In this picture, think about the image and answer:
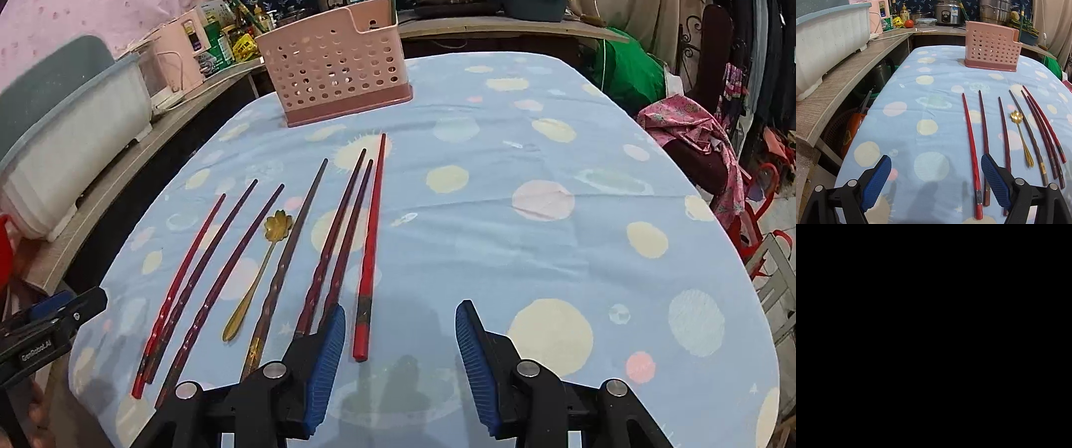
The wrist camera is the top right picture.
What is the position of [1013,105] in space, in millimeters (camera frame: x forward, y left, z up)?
(255, -174, 16)

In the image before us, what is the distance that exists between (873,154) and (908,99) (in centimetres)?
13.8

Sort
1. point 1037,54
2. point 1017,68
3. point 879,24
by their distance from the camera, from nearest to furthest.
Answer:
point 1017,68, point 879,24, point 1037,54

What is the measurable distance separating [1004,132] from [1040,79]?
1.091 ft

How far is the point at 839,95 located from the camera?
194 millimetres

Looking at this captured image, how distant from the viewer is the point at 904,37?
1.663 ft

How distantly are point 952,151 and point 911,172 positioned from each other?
0.218ft

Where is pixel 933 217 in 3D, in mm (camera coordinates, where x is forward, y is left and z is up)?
(119, 1, -123)

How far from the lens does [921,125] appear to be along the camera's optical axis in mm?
223

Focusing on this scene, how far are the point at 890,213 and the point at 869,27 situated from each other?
1.708 feet

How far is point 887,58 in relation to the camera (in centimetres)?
64.7

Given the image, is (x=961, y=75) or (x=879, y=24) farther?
(x=879, y=24)

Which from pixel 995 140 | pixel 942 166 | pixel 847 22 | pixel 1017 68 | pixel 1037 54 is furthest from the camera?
pixel 1037 54

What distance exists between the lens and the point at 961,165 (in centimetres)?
16.9

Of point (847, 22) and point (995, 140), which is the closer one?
point (995, 140)

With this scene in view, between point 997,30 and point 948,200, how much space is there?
40.9 cm

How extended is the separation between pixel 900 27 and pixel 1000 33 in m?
0.85

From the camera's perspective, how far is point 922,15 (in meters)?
0.96

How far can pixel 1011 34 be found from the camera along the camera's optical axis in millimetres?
294

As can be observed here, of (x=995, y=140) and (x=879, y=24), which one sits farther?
(x=879, y=24)

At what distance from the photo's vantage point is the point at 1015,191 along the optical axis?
59 mm

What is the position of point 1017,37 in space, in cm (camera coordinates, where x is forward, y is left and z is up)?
(33.0, -27.8, 25.4)

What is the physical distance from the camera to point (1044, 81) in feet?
1.12
